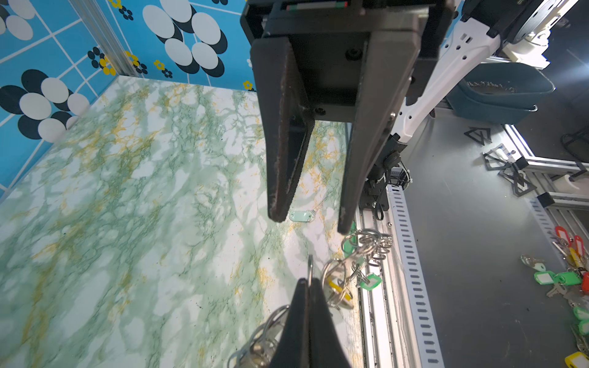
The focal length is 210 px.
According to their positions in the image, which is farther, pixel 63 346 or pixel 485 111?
pixel 485 111

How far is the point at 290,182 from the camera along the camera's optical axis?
0.364 feet

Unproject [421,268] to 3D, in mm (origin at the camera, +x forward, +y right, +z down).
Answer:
(421, 234, 187)

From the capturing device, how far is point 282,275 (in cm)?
38.5

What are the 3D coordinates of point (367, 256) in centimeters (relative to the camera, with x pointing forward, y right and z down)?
(42.0, 12.4, 16.3)

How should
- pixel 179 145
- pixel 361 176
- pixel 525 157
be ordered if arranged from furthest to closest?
pixel 525 157
pixel 179 145
pixel 361 176

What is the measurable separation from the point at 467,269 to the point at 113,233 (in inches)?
27.86

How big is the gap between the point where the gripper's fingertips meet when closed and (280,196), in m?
0.041

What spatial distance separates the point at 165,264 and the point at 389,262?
1.410 ft

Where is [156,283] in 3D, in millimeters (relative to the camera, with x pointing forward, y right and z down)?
(357, -263, 184)

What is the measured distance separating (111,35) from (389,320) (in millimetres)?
968

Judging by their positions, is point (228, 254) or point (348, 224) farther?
point (228, 254)

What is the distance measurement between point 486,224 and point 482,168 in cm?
17.0

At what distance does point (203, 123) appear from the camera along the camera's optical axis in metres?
0.567

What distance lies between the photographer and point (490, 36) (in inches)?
11.64

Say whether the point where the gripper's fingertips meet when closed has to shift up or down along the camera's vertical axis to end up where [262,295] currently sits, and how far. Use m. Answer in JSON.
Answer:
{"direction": "down", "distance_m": 0.157}

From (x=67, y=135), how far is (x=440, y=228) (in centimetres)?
90.8

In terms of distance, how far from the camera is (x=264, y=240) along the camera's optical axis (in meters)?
0.416

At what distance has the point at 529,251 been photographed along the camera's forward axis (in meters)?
0.464

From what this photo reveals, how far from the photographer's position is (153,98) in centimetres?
59.4

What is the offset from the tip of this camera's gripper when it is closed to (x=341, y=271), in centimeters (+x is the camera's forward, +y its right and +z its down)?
(30.2, 6.8, 13.1)

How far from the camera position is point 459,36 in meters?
0.314

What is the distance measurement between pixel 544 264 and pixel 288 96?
672mm

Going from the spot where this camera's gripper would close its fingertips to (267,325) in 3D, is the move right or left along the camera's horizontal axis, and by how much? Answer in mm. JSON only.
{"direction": "left", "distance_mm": 65}

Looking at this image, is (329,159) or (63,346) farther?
(329,159)

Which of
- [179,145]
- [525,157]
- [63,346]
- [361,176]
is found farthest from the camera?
[525,157]

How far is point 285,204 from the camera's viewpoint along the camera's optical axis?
0.106m
